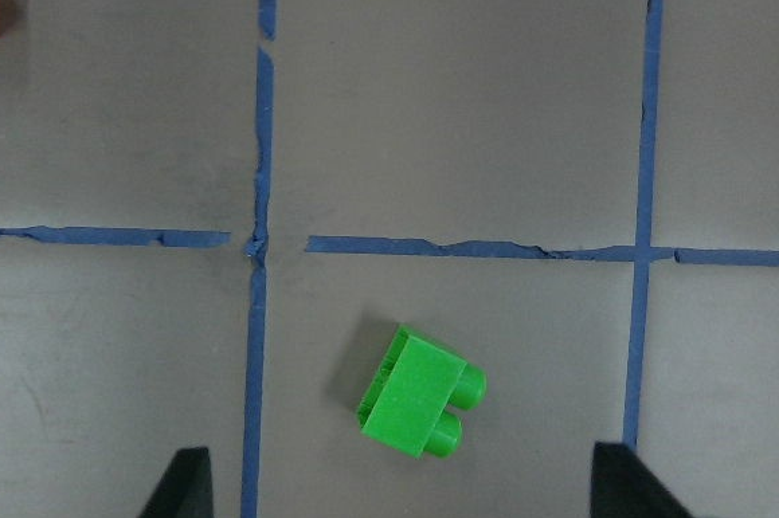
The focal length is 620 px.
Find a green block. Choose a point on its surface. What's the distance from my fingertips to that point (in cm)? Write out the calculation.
Where the fingertips would meet: at (397, 459), depth ~ 16.0 cm
Green block: at (422, 376), depth ~ 35.1 cm
Ahead = object depth - fingertip depth = 35.1 - 16.0 = 19.1 cm
Right of the fingertips ~ 2.8 cm
Down from the fingertips ~ 2.2 cm
Total distance = sqrt(ahead**2 + right**2 + down**2) = sqrt(19.1**2 + 2.8**2 + 2.2**2) = 19.4 cm
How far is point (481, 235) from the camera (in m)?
0.38
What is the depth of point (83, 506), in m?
0.37
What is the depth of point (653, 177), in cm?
38.9
